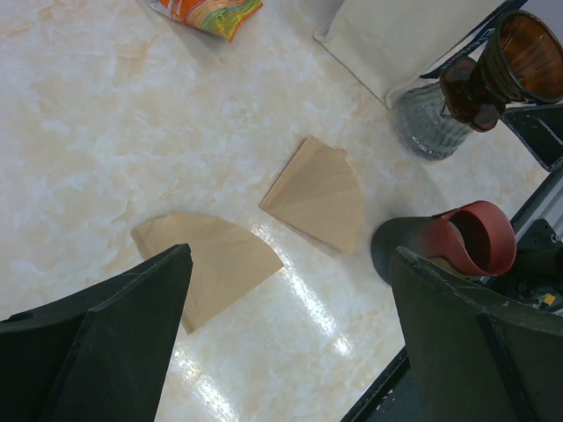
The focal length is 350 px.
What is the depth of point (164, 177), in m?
0.356
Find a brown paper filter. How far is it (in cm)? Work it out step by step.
Position in the image: (233, 259)
Edges: (185, 214), (236, 300)
Apparent size = sqrt((236 - 185)^2 + (300 - 214)^2) = 100 px
True size: about 9.9 cm
Depth = focal length * true size / apparent size = 350 * 9.9 / 100 = 34.6 cm
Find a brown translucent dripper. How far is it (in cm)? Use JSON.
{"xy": [524, 53], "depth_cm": 37.7}
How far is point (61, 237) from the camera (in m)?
0.310
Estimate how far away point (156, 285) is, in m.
0.112
